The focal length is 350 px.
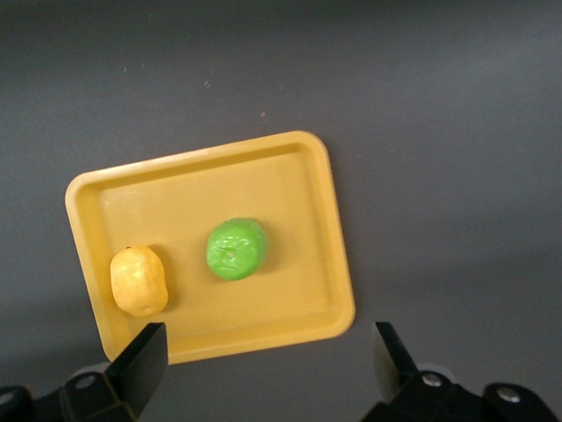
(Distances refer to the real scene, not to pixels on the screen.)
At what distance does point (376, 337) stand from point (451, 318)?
385mm

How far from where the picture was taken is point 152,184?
0.448 metres

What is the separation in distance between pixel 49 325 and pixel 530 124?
68.1cm

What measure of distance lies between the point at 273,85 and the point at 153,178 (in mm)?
189

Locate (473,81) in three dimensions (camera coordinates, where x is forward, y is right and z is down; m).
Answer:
(0.429, 0.239, -0.161)

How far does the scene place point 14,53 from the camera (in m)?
0.435

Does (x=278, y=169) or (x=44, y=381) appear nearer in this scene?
(x=278, y=169)

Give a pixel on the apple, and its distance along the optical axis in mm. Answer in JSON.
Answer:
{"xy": [237, 250], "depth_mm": 383}

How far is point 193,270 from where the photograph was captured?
0.459 m

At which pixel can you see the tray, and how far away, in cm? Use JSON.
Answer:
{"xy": [293, 165], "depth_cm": 44.1}

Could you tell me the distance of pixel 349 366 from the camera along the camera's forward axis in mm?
473

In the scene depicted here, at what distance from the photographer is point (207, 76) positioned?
1.424 ft

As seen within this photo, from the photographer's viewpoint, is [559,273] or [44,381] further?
[44,381]

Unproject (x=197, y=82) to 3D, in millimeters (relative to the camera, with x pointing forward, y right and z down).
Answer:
(435, -104, -160)

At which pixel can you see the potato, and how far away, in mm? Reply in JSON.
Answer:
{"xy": [139, 279], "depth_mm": 401}

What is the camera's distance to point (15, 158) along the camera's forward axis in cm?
44.9

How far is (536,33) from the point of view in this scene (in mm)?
421

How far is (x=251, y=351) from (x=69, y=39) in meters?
0.460

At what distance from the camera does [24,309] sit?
18.57 inches

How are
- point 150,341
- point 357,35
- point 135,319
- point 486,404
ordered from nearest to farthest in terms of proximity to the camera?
point 486,404 → point 150,341 → point 357,35 → point 135,319
